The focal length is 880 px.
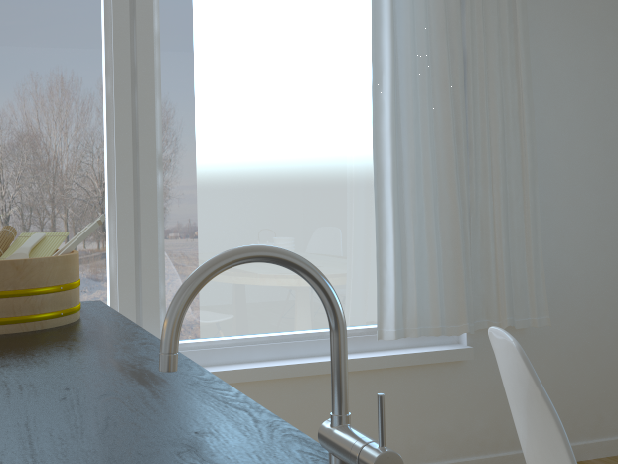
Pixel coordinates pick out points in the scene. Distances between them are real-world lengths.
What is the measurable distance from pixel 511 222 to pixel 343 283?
2.47ft

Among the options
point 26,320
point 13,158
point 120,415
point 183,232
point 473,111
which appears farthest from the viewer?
point 473,111

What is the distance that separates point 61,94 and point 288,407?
4.81 feet

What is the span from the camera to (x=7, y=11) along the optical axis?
3.06m

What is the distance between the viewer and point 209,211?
11.1 ft

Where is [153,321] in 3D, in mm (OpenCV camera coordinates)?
(-581, 333, 3278)

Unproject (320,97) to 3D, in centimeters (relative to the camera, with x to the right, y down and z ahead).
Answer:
(5, -54, 355)

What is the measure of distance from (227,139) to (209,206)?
0.27m

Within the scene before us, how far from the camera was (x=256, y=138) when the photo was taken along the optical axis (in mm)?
3447

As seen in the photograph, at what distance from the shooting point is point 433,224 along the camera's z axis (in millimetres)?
3530

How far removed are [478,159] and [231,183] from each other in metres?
1.03

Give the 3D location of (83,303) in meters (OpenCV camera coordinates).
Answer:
(-0.53, 0.17, 2.06)

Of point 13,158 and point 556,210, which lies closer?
point 13,158

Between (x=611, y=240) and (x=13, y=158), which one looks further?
(x=611, y=240)

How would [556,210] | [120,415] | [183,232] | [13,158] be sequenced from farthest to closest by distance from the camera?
1. [556,210]
2. [183,232]
3. [13,158]
4. [120,415]

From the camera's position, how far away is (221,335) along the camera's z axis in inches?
135

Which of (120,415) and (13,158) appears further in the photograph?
(13,158)

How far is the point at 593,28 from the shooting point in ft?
12.9

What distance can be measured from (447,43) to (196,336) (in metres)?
1.54

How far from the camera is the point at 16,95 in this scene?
10.1 feet

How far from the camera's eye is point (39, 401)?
109cm

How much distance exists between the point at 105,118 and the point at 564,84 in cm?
201

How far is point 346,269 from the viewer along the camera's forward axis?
3617mm
